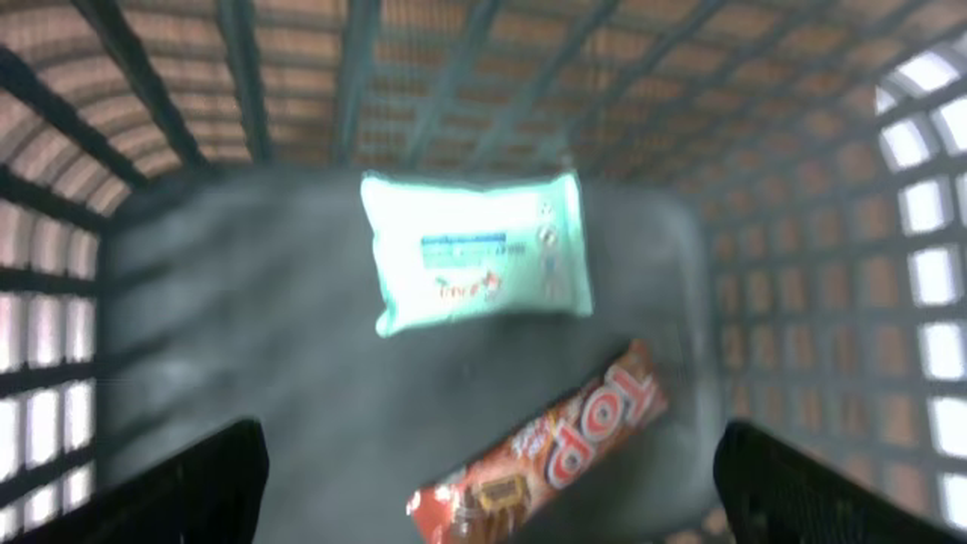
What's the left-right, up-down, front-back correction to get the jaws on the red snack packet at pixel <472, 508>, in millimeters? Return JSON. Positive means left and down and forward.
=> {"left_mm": 8, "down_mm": 161, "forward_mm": 112}
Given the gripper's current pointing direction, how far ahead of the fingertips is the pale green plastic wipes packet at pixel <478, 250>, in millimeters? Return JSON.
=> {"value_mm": 179}
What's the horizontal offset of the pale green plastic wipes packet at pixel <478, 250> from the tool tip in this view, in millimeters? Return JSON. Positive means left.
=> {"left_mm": 5}
